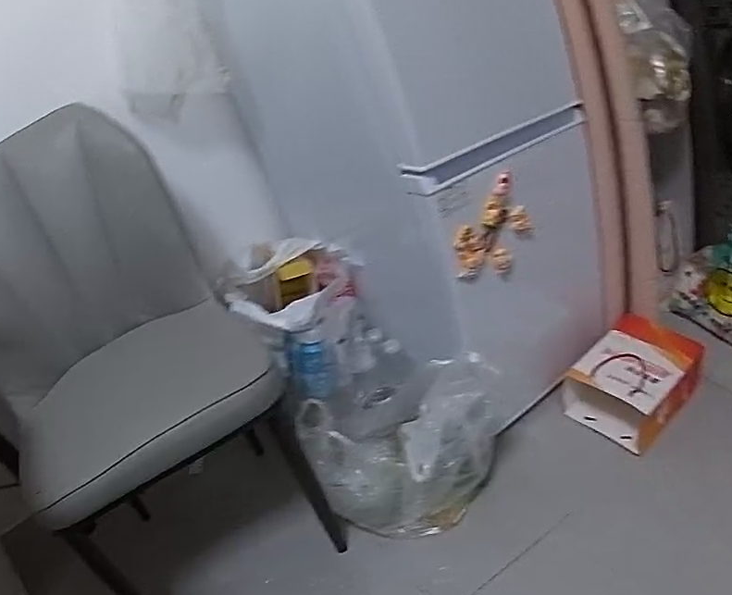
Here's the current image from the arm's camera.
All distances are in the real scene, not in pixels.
**Kindly provide the distance between point (x=341, y=236) and point (x=462, y=333).**
0.327 meters

**farther from camera: point (x=462, y=333) or point (x=580, y=301)?**
Point (x=580, y=301)

**Determine whether point (x=124, y=590) or point (x=31, y=139) is closer to the camera.**
Point (x=124, y=590)

**What is the distance between the camera and point (x=603, y=585)?**
0.793 meters

**In this picture, how far from the camera is point (x=341, y=236)?**
1.147 meters

**Could you estimate how far point (x=518, y=333) is from the camera?**
1.056 meters

**Find the real distance, not the image one, between point (x=580, y=301) and point (x=31, y=139).**
1.141 meters

